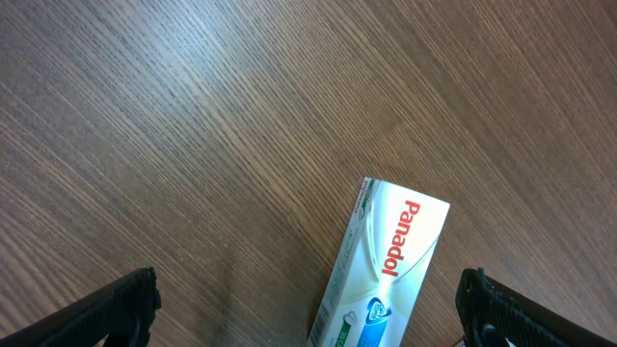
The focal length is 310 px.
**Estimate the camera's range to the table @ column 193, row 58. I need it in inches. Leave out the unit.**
7.2

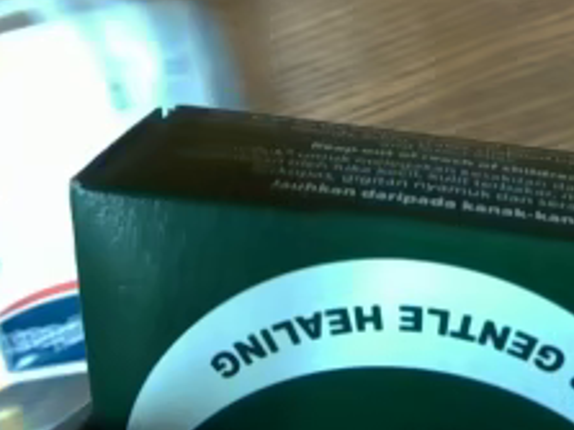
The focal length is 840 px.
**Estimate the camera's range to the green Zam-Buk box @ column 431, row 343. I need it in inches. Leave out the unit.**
2.9

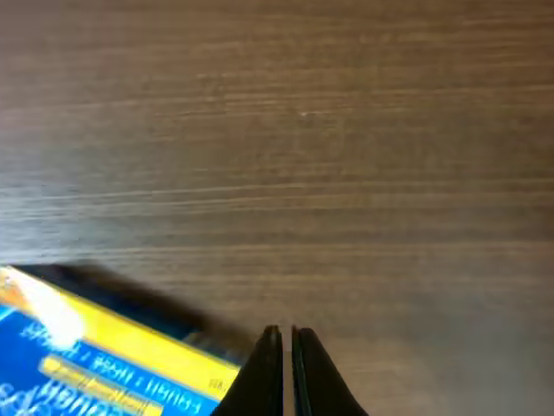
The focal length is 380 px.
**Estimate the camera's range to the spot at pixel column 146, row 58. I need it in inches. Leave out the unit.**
7.3

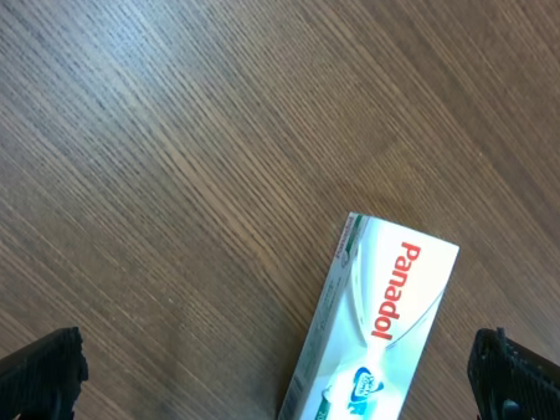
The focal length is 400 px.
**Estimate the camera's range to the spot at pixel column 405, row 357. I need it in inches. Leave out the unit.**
7.7

